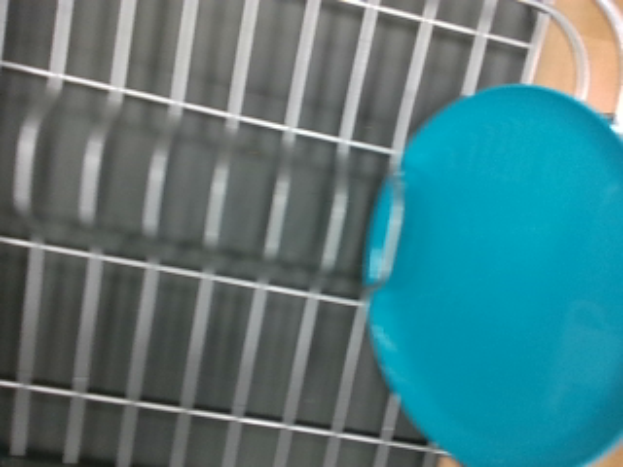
Operator: Please report the distance between the lens and the spot at (180, 82). No need to be exact.
Robot: It's 12 inches away.
Operator: Please report the distance between the lens and the spot at (271, 246). No need to be exact.
Robot: It's 12 inches away.
Operator: Please report the distance between the lens and the spot at (320, 296). No need to be exact.
Robot: It's 14 inches away.
Operator: Please report the distance between the lens and the spot at (357, 425). No need to be exact.
Robot: It's 15 inches away.
Operator: Please report the distance between the lens and the spot at (158, 442). No need to be exact.
Robot: It's 14 inches away.
